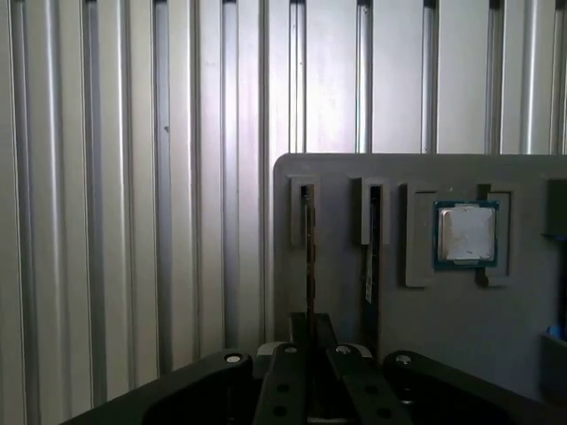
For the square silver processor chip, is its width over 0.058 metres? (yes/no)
no
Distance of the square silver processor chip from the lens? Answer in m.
Around 0.193 metres.
